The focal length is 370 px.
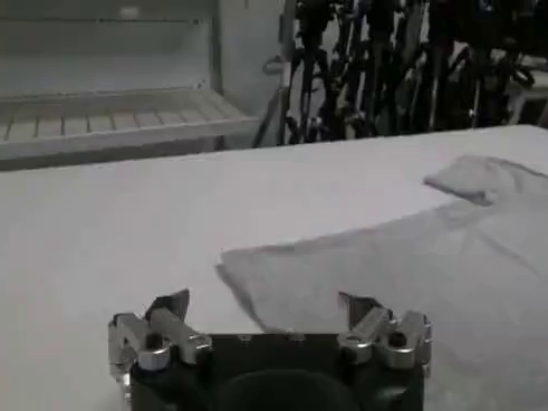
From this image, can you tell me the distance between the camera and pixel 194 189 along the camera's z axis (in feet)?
1.587

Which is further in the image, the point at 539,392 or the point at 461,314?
the point at 461,314

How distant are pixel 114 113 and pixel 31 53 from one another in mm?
311

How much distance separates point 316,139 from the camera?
1196 millimetres

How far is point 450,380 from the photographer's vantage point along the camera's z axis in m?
0.259

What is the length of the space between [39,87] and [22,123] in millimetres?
236

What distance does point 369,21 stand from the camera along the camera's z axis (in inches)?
49.18

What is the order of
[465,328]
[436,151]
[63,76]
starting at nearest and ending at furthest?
[465,328] → [436,151] → [63,76]

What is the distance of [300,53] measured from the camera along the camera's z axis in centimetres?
117.2

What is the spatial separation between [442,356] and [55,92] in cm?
120.0

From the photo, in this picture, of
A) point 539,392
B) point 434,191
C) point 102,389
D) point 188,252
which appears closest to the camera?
point 102,389

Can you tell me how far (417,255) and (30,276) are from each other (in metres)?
0.374

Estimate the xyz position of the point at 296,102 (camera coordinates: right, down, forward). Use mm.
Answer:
(74, -354, 1283)

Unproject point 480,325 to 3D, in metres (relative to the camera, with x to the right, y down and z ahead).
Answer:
(0.164, 0.096, 0.306)

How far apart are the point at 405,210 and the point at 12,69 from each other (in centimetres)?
111.3

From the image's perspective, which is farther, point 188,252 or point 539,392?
point 188,252

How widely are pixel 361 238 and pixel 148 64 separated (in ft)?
3.349

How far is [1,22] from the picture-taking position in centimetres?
93.3

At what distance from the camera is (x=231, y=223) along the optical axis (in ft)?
1.364

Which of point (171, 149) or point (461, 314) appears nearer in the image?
point (461, 314)

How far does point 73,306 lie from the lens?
289 mm

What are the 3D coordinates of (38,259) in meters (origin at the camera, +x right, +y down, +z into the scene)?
(-0.227, 0.052, 0.335)

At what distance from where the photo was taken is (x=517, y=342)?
0.295 m
